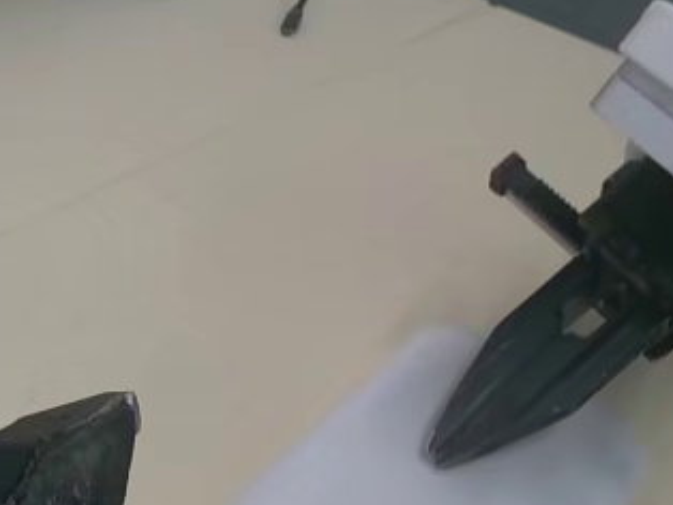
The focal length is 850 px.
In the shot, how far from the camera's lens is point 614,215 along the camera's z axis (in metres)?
0.24

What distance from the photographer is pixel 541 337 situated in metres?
0.24

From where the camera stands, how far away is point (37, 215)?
34.6 centimetres

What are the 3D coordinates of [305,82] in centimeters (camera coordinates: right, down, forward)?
(-1.7, -9.5, 49.1)

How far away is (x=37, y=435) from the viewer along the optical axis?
0.260 ft

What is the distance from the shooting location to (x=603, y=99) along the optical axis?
0.691 ft

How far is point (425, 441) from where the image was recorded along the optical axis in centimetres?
27.3

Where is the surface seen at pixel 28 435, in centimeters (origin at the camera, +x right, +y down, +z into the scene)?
(-2.9, 1.7, 7.9)

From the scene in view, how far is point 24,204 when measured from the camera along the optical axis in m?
0.35

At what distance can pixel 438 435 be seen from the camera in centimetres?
26.1

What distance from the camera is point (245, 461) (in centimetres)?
25.2

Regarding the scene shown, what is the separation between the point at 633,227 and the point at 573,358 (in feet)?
0.13

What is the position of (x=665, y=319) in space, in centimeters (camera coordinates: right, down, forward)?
(9.3, 1.9, 23.5)
